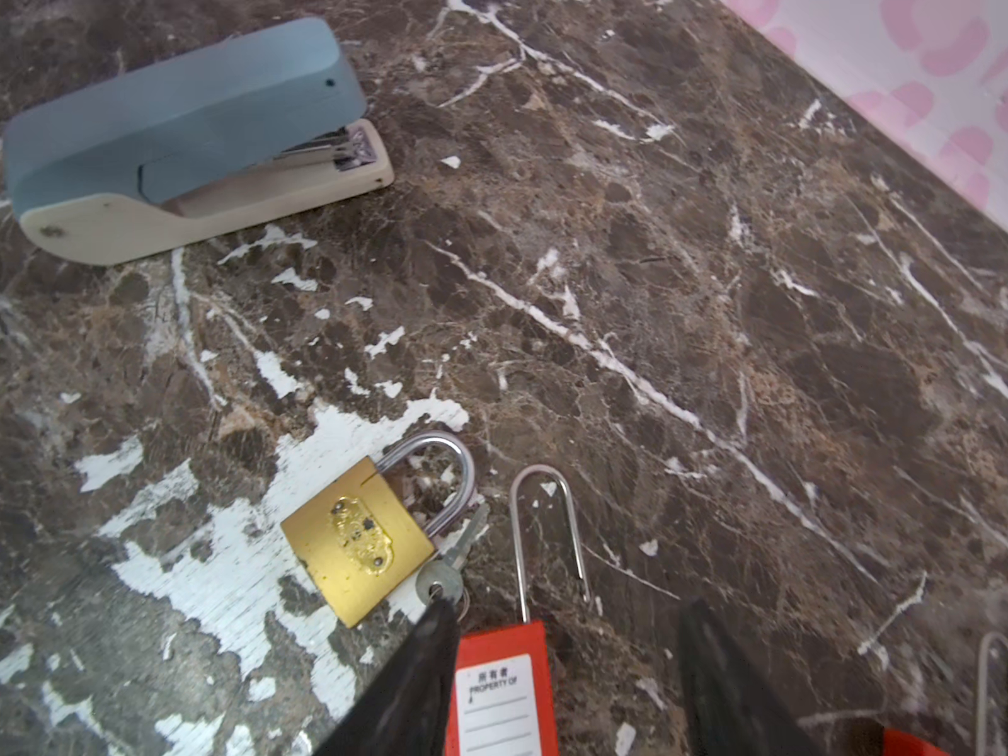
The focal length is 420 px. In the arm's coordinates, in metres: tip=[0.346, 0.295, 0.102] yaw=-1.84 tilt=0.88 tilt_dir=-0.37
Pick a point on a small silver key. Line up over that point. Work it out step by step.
Small silver key: pixel (449, 566)
Going straight down, the gripper lands at: (531, 599)
Offset right in the picture ≈ -0.035 m
Offset up in the picture ≈ 0.012 m
Picture right, in the arm's axes = (cos(yaw), sin(yaw)) = (cos(-1.84), sin(-1.84)) = (-0.266, -0.964)
Picture up, in the arm's axes = (-sin(yaw), cos(yaw)) = (0.964, -0.266)
Move = offset right × picture right + offset up × picture up = -0.035 × (-0.266, -0.964) + 0.012 × (0.964, -0.266) = (0.021, 0.031) m
Target = tip + move = (0.346, 0.295) + (0.021, 0.031) = (0.367, 0.326) m
Distance to move = √(0.021² + 0.031²) = 0.037 m
Already lined up (within 0.02 m)? 0.037 ≥ 0.02, so no
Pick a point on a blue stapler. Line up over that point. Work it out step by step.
Blue stapler: pixel (184, 137)
Going straight down, the gripper lands at: (531, 599)
Offset right in the picture ≈ -0.152 m
Offset up in the picture ≈ 0.167 m
Picture right, in the arm's axes = (cos(yaw), sin(yaw)) = (cos(-1.84), sin(-1.84)) = (-0.266, -0.964)
Picture up, in the arm's axes = (-sin(yaw), cos(yaw)) = (0.964, -0.266)
Move = offset right × picture right + offset up × picture up = -0.152 × (-0.266, -0.964) + 0.167 × (0.964, -0.266) = (0.201, 0.102) m
Target = tip + move = (0.346, 0.295) + (0.201, 0.102) = (0.547, 0.397) m
Distance to move = √(0.201² + 0.102²) = 0.225 m
Already lined up (within 0.02 m)? 0.225 ≥ 0.02, so no
